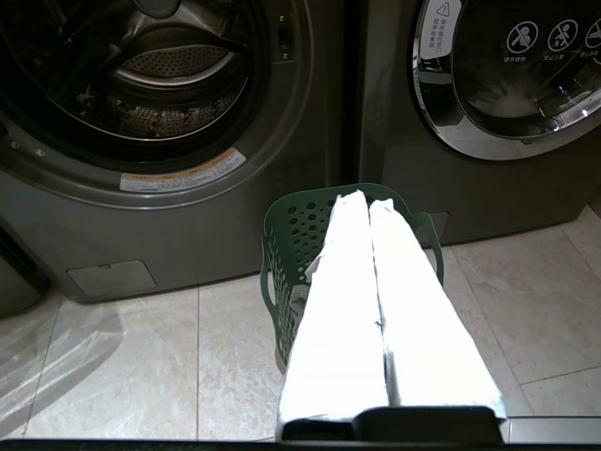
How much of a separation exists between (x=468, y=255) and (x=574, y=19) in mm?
594

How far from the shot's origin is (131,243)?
893 millimetres

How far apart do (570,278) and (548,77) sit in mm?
542

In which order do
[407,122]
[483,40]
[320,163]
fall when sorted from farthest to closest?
[320,163]
[407,122]
[483,40]

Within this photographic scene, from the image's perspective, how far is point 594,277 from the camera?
997 millimetres

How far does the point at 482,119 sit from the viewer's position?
782 millimetres

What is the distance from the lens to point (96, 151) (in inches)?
30.52

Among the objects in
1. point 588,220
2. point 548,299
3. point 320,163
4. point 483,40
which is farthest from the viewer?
point 588,220

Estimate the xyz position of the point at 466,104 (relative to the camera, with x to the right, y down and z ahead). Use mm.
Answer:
(313, -229, 752)

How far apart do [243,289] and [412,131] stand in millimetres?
564

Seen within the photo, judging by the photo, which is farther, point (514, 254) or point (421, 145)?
point (514, 254)

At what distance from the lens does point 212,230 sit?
0.915 m

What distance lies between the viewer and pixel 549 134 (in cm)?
81.3

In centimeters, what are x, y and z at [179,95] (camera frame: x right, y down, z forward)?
(-34.0, -36.7, 117.9)

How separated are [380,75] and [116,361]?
828 mm

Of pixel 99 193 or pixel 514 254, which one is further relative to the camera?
pixel 514 254

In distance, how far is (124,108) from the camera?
1097 mm

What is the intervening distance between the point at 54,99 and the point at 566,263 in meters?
1.236

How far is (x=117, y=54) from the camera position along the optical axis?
1132mm

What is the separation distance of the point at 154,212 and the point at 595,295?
41.68 inches

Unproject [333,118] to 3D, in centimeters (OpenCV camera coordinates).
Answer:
(6.5, -20.9, 79.7)

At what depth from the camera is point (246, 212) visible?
2.942 ft

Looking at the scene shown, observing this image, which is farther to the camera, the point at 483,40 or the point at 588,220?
the point at 588,220
